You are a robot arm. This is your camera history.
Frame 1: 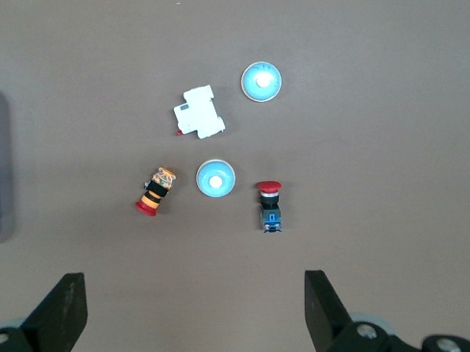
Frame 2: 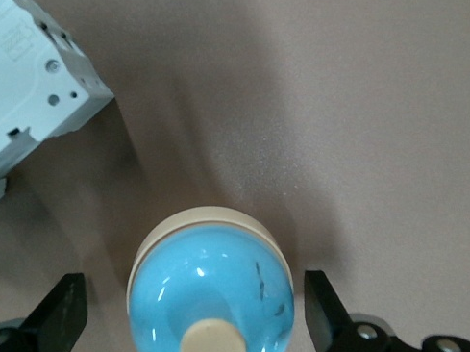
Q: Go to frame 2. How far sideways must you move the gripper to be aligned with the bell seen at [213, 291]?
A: 0.8 centimetres to the right
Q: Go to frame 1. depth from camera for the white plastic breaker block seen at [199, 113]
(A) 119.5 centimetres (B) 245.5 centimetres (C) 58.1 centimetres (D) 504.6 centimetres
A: C
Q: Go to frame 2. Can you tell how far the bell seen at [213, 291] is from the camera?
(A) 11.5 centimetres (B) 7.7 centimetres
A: A
